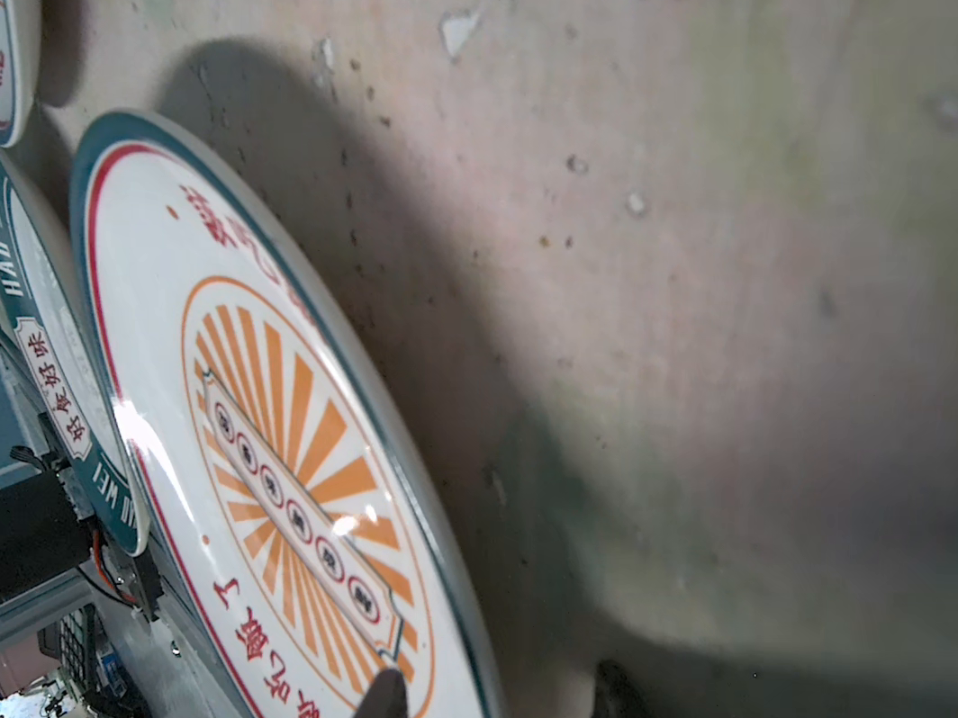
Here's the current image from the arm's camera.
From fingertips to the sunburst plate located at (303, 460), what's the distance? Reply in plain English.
Right now, the sunburst plate located at (303, 460) is 63 millimetres from the gripper tips.

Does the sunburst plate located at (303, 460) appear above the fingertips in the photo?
Yes.

